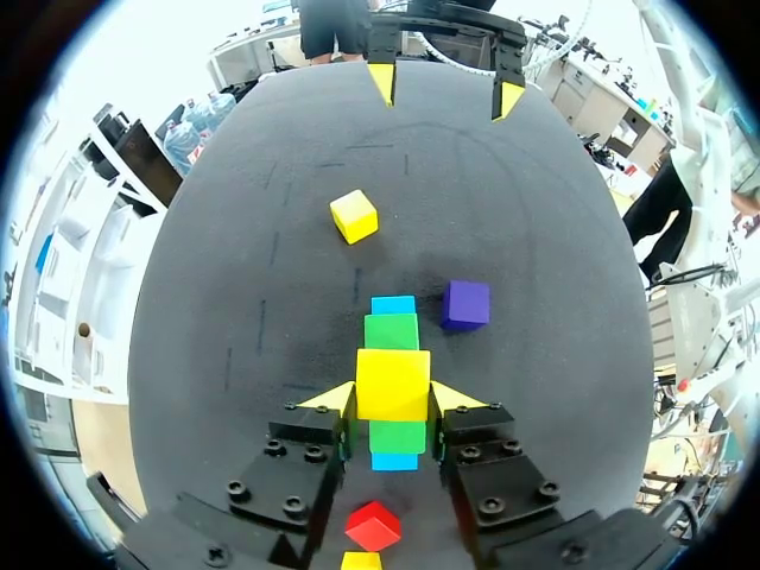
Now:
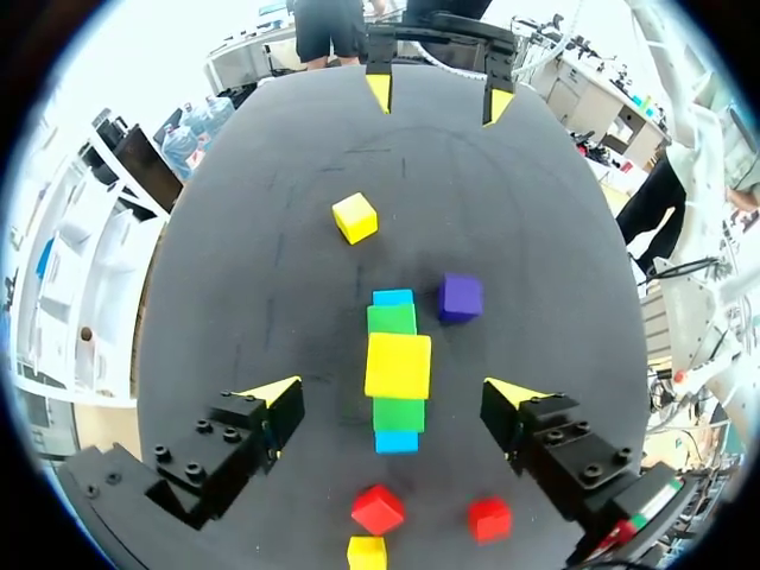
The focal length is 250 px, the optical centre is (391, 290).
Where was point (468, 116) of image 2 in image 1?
[475, 113]
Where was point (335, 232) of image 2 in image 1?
[333, 230]
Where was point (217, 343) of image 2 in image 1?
[209, 346]
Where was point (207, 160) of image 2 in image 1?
[205, 156]
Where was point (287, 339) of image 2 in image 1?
[281, 343]
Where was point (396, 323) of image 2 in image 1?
[395, 333]
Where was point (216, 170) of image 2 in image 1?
[214, 165]
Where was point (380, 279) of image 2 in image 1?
[379, 281]
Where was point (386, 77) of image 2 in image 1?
[389, 68]
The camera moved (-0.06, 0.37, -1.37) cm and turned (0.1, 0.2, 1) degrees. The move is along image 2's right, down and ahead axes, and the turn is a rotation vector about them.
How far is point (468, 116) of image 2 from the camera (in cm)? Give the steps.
Match in image 1: (475, 113)
Lens distortion: too large to triangulate
Depth by eye ≈ 32.3 cm
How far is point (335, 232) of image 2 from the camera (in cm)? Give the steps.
Match in image 1: (333, 230)
Lens distortion: small
Corrected for the turn = (333, 230) rotated by (-0.1, -0.2, -1) degrees = (331, 231)
Shift in x = 331 − 335 = -4 px, too small to triangulate
Depth by eye ≈ 24.3 cm
